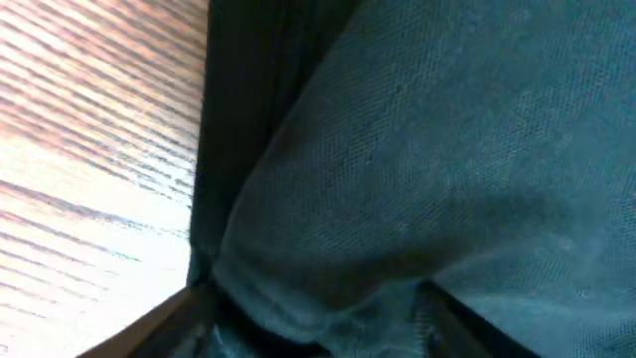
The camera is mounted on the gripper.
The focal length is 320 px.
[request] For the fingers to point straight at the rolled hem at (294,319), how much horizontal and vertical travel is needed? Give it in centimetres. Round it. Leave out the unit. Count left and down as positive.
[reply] (1, 1)
